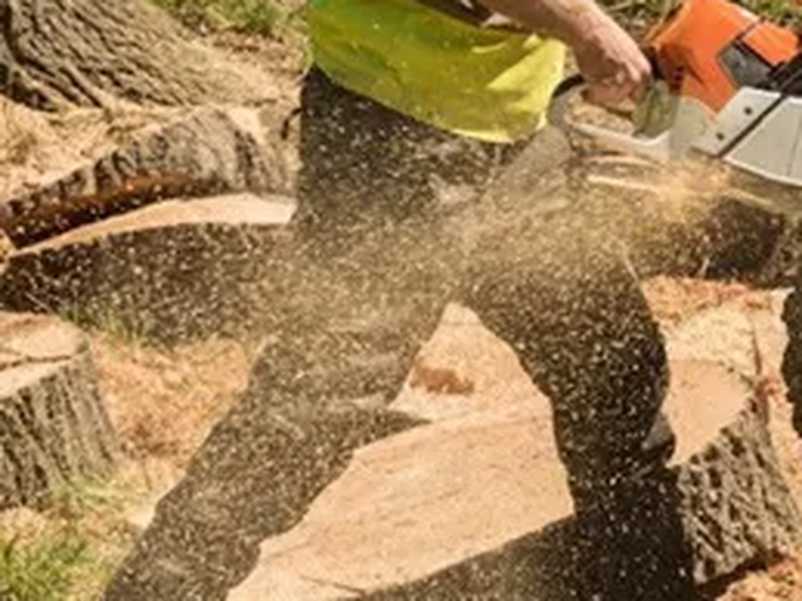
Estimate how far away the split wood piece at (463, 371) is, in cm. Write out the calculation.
Endpoints: (481, 321), (412, 424)
Physical span: about 26.9 cm
Apparent span = sqrt((481 - 412)^2 + (424 - 321)^2) = 124 px
Focal length: about 5270 px
Distance = focal length * physical span / apparent span = 5270 * 26.9 / 124 = 1143.2 cm
